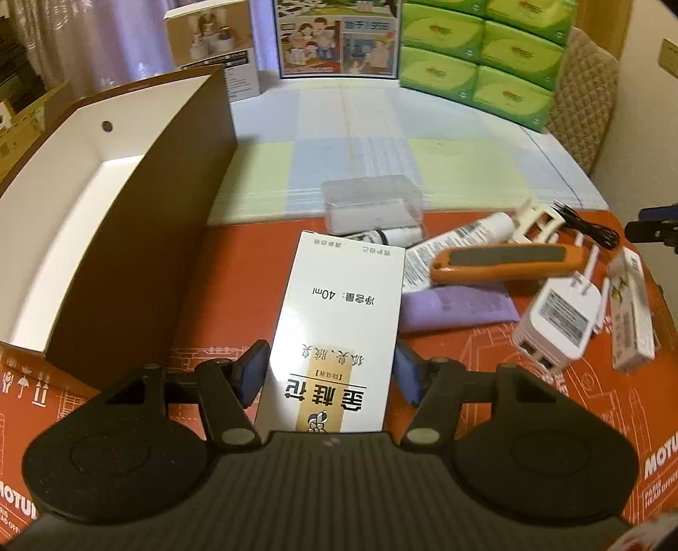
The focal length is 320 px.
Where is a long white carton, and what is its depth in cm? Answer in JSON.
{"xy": [328, 375], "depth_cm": 13.5}
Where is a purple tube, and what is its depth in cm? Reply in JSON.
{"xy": [448, 307], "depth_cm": 21.5}
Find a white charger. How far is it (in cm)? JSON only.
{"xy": [554, 329], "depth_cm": 18.8}
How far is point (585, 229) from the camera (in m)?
0.264
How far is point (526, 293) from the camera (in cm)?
24.6
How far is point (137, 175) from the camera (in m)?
0.170
